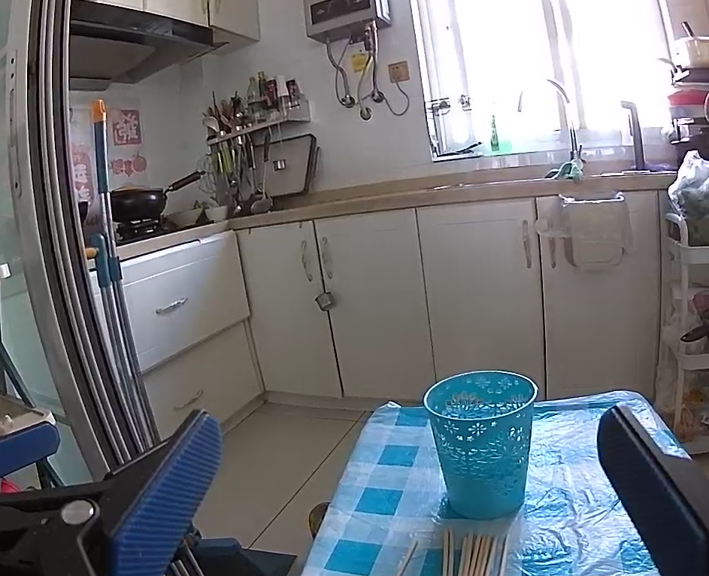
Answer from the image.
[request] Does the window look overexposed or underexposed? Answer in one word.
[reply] Overexposed
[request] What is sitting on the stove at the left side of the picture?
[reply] A black frying pan
[request] what is distance of the turquoise basket @ (482,444) to the camera
Round it. Answer in a sentence.
[reply] The range from the camera to the turquoise basket @ (482,444) is 0.5 m.
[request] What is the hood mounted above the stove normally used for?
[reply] It draws away smoke, steam and smells while someone is cooking.
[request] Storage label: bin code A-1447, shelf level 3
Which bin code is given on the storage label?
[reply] A-1447
